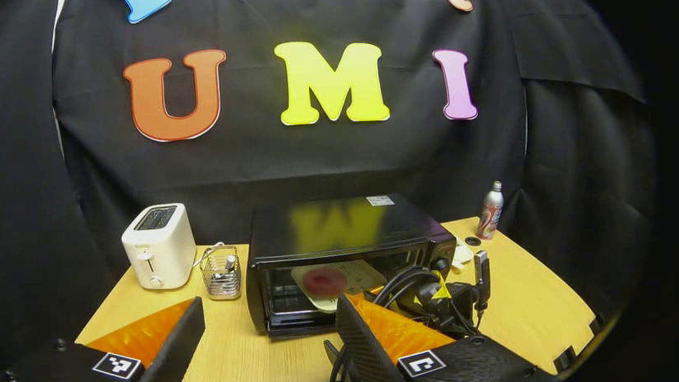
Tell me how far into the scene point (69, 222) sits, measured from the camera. Approx. 43.6cm
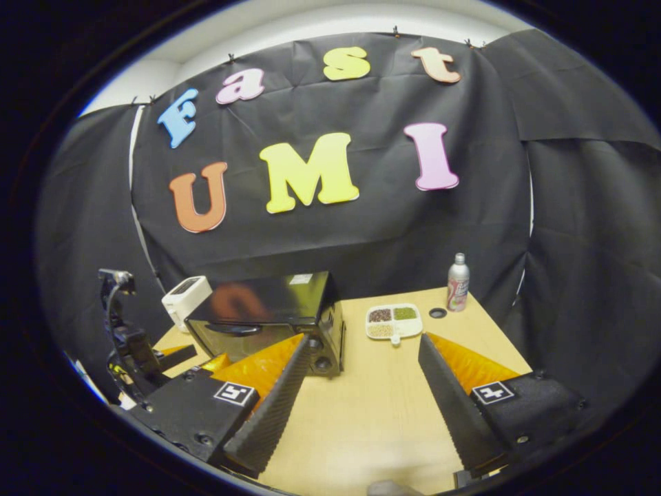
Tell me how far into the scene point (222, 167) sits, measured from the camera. Approx. 80.8cm
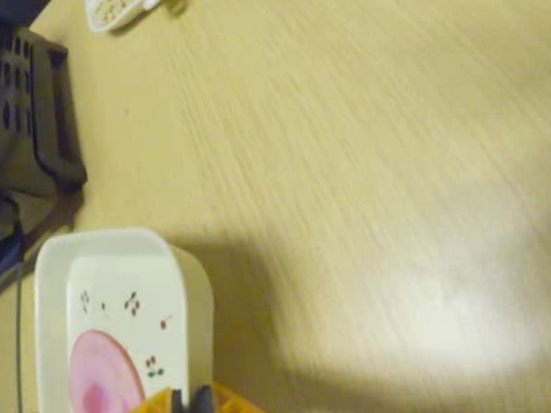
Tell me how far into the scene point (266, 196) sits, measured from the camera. Approx. 20.9cm
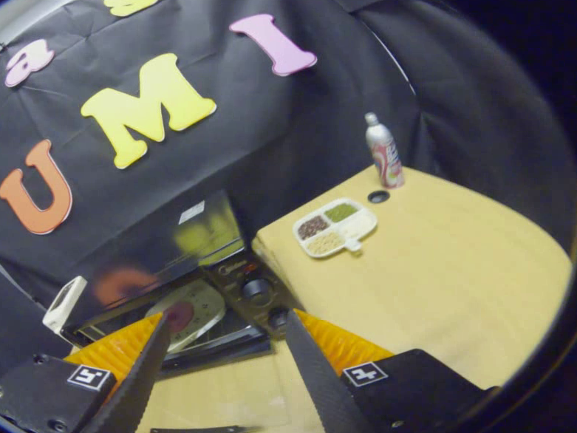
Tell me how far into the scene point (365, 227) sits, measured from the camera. Approx. 46.8cm
